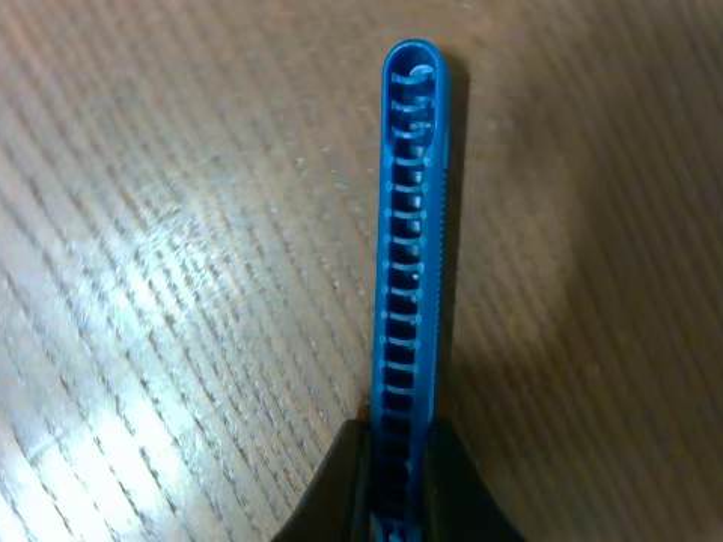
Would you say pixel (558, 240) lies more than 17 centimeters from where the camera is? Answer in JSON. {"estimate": false}
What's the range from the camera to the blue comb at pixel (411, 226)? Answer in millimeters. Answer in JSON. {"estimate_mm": 91}
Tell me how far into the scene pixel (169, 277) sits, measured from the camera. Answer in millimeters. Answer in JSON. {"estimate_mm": 97}
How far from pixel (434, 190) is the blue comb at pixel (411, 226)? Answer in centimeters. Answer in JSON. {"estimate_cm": 0.8}
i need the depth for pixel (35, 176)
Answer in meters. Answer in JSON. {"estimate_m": 0.096}
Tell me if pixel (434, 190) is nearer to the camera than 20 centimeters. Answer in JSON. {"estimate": true}
